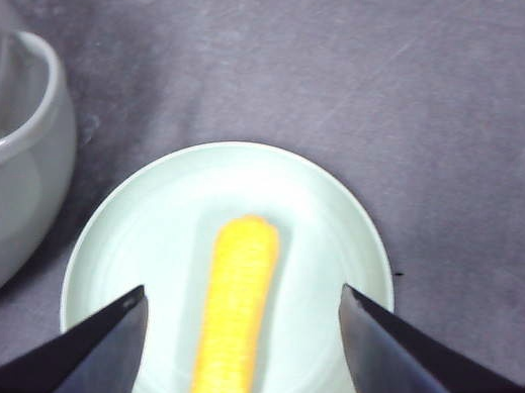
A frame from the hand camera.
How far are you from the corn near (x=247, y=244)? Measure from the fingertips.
0.139m
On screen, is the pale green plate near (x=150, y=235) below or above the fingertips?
above
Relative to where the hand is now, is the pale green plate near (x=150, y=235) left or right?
left
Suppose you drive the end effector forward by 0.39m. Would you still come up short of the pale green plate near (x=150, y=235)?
no
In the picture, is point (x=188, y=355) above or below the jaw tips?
below
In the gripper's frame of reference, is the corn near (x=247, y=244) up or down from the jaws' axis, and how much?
0.046m down
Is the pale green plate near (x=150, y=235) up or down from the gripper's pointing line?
down
